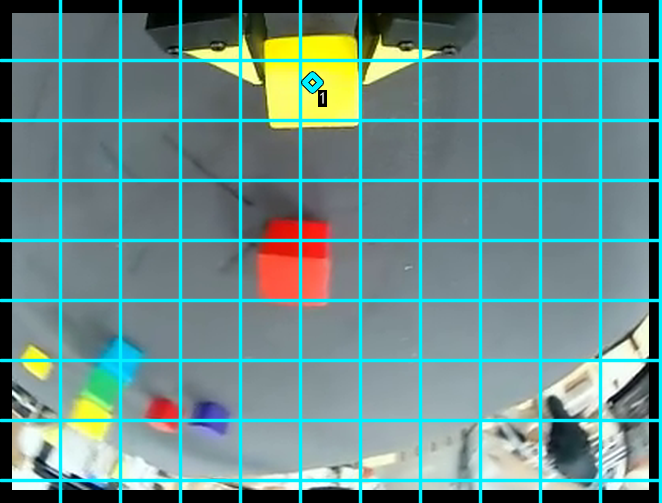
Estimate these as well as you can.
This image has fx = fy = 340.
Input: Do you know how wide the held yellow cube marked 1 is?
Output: 0.030 m
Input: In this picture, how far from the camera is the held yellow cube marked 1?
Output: 0.099 m
